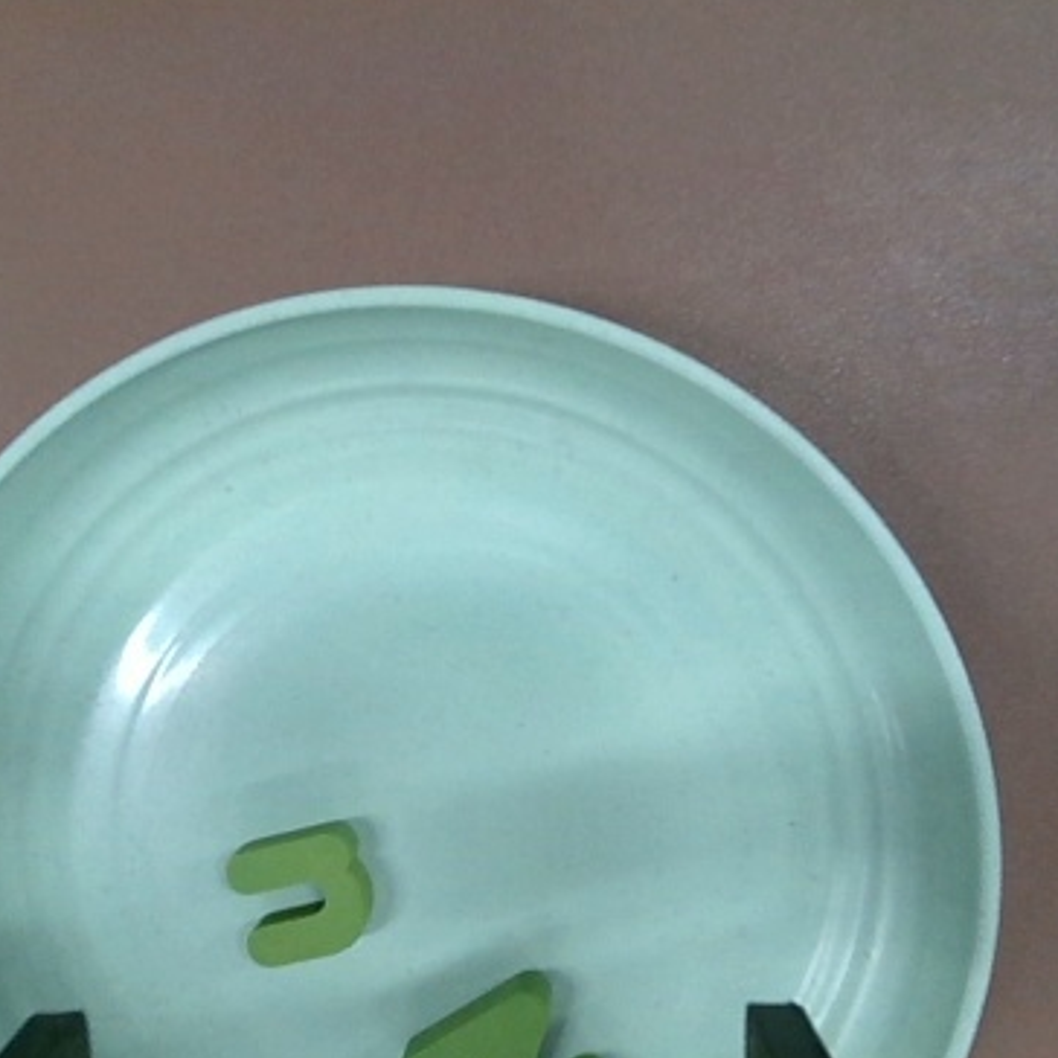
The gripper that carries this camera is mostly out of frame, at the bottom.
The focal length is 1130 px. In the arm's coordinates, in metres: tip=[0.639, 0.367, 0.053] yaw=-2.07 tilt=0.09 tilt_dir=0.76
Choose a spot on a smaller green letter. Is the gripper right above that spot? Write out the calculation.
Smaller green letter: at (344, 896)
Going straight down, the gripper lands at: (461, 905)
Offset right in the image ≈ -0.021 m
Offset up in the image ≈ 0.003 m
Image right, in the arm's axes = (cos(yaw), sin(yaw)) = (cos(-2.07), sin(-2.07)) = (-0.479, -0.878)
Image up, in the arm's axes = (-sin(yaw), cos(yaw)) = (0.878, -0.479)
Move = offset right × image right + offset up × image up = -0.021 × (-0.479, -0.878) + 0.003 × (0.878, -0.479) = (0.013, 0.017) m
Goal = tip + move = (0.639, 0.367) + (0.013, 0.017) = (0.652, 0.384) m
Length of the move = √(0.013² + 0.017²) = 0.021 m
Lined up (within 0.02 m)? 0.021 ≥ 0.02, so no
